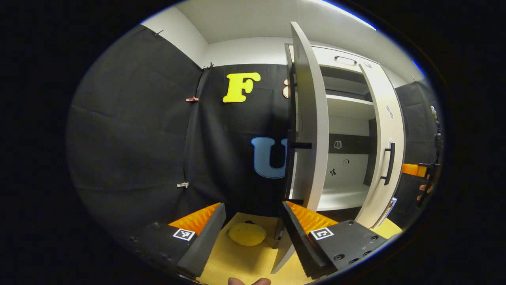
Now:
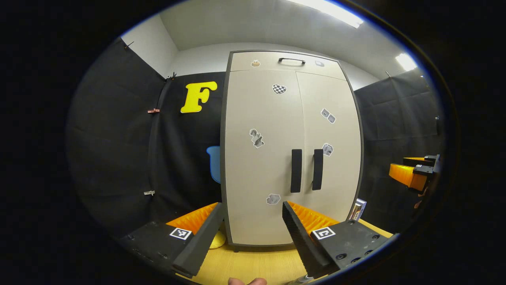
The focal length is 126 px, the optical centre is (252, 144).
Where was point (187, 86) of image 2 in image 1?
[228, 76]
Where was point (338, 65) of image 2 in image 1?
[381, 68]
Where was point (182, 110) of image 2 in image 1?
[225, 99]
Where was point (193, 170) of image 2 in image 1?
[235, 162]
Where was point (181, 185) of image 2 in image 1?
[219, 177]
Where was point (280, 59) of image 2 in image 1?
[336, 57]
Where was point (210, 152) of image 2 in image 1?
[255, 144]
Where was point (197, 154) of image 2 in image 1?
[240, 145]
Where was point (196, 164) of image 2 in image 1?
[239, 156]
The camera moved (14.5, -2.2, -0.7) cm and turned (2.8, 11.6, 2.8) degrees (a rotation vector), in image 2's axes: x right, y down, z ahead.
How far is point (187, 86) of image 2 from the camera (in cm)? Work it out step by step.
Match in image 1: (228, 76)
Lens distortion: too large to triangulate
Estimated depth ≈ 87.7 cm
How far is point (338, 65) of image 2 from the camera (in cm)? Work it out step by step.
Match in image 1: (381, 68)
Lens distortion: too large to triangulate
Estimated depth ≈ 37.0 cm
